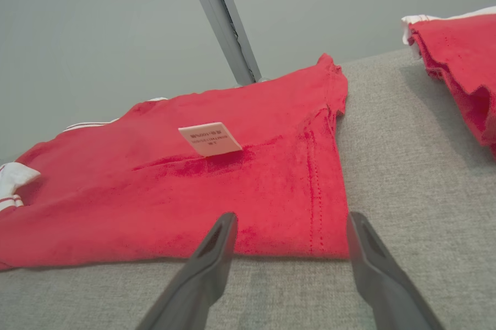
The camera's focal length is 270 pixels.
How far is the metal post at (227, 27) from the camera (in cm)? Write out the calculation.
Real size ≈ 6.3 cm
Endpoints: (214, 32), (241, 22)
Apparent size = √((241 − 214)² + (32 − 22)²) = 29 px
Depth = focal length × real size ÷ apparent size = 270 × 6.3 ÷ 29 = 58.7 cm
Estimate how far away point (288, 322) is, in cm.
10.7
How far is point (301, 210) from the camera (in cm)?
13.5
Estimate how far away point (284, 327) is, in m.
0.106
